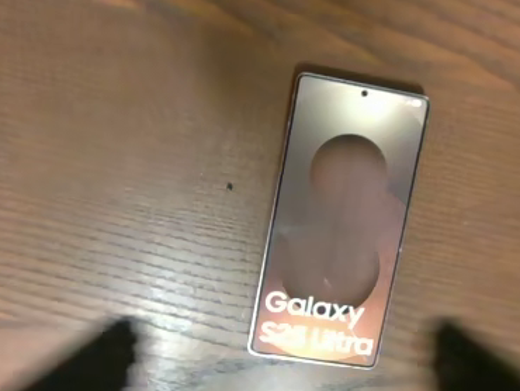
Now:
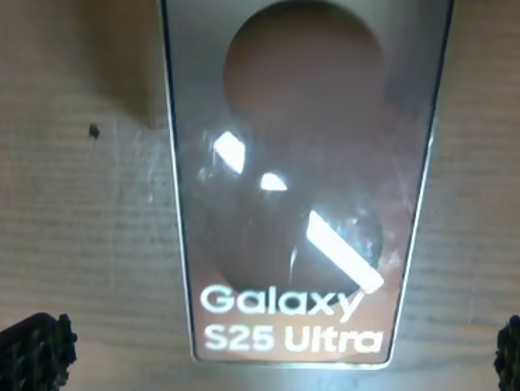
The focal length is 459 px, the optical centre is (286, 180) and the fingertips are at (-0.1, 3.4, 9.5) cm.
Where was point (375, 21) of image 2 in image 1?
[385, 150]
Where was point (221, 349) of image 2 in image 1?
[269, 342]
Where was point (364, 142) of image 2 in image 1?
[374, 211]
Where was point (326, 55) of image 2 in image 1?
[361, 163]
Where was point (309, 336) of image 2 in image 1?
[328, 337]
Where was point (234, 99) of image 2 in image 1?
[314, 182]
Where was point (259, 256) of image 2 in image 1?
[307, 274]
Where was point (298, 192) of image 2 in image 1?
[336, 236]
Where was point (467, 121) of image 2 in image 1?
[425, 210]
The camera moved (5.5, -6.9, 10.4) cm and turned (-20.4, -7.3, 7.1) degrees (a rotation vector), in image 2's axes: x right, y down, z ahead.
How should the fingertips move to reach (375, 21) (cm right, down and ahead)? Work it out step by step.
Same point in image 1: (385, 150)
Lens distortion: small
Without the rotation = (385, 150) rotated by (20.4, 7.3, -7.1) degrees = (446, -49)
Parallax in x = 446 - 375 = 71 px
Pixels from centre = 446 - 286 = 160 px
Depth = (focal length * move right - pixels from centre * move ahead) / parallax = (459 * 5.5 - 160 * 10.4) / 71 = (2524.5 - 1664) / 71 = 860.5 / 71 = 12.1 cm
Right of the camera = (x - centre x) * depth / focal length = (375 - 286) * 12.1 / 459 = 2.3 cm
Down from the camera = (y - centre y) * depth / focal length = (21 - 180) * 12.1 / 459 = -4.2 cm
Offset = (right, down, depth) - fingertips = (2.3, -4.2, 12.1) - (-0.1, 3.4, 9.5) = (2.4, -7.6, 2.6) cm
Would closing now pinch that exact spot? no
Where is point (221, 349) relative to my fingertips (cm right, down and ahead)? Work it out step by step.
Same point in image 1: (269, 342)
Lens distortion: small
Without the rotation = (269, 342) rotated by (20.4, 7.3, -7.1) degrees = (337, 170)
Parallax in y = 170 - 349 = -179 px
Pixels from centre = 170 - 180 = -10 px
Depth = (focal length * move down - pixels from centre * move ahead) / parallax = (459 * (-6.9) - (-10) * 10.4) / (-179) = (-3167.1 - (-104)) / (-179) = -3063.1 / (-179) = 17.1 cm
Right of the camera = (x - centre x) * depth / focal length = (221 - 286) * 17.1 / 459 = -2.4 cm
Down from the camera = (y - centre y) * depth / focal length = (349 - 180) * 17.1 / 459 = 6.3 cm
Offset = (right, down, depth) - fingertips = (-2.4, 6.3, 17.1) - (-0.1, 3.4, 9.5) = (-2.3, 2.9, 7.6) cm
Would closing now pinch that exact spot? no
